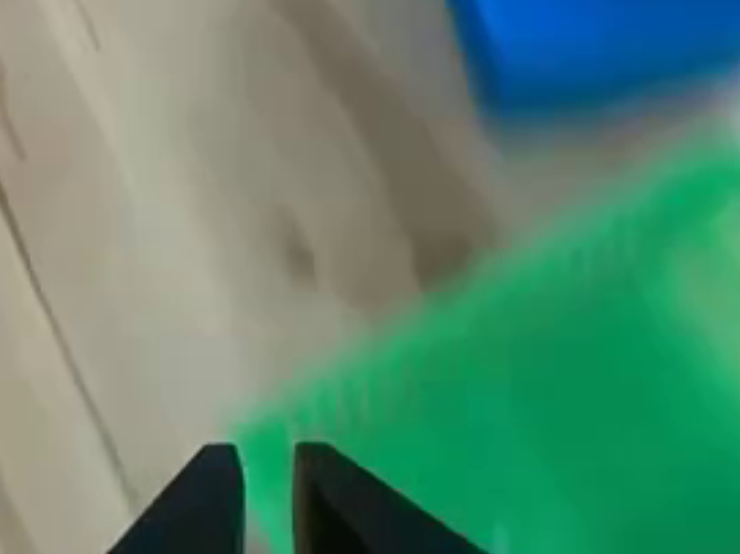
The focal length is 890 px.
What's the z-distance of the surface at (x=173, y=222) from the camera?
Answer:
about 28.4cm
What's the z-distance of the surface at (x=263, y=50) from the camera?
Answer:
about 30.5cm
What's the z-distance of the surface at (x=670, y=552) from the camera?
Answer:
about 25.2cm
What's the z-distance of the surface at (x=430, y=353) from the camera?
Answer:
about 26.9cm
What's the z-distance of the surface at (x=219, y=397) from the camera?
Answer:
about 26.5cm
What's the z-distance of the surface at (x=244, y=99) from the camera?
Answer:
about 29.9cm
